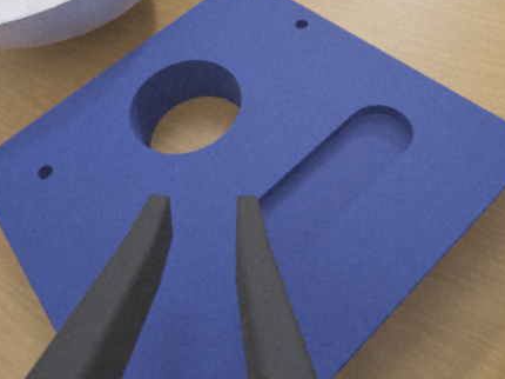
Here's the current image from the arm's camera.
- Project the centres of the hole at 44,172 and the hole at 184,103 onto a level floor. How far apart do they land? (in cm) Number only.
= 6.0
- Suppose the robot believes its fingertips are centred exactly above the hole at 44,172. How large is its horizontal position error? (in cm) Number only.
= 7.7
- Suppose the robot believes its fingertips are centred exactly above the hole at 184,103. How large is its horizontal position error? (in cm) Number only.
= 6.1
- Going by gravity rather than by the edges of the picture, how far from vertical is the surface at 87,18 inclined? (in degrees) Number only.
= 33
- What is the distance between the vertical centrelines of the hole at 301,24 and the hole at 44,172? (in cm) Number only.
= 12.0
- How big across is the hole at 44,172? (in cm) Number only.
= 0.6
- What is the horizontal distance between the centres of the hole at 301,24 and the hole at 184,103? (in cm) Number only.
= 6.1
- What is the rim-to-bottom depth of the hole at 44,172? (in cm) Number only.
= 0.5
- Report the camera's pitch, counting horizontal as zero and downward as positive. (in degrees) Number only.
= 64
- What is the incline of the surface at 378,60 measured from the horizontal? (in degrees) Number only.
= 0
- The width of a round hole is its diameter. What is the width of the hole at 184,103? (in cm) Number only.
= 4.6
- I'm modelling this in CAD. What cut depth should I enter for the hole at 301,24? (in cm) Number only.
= 0.3
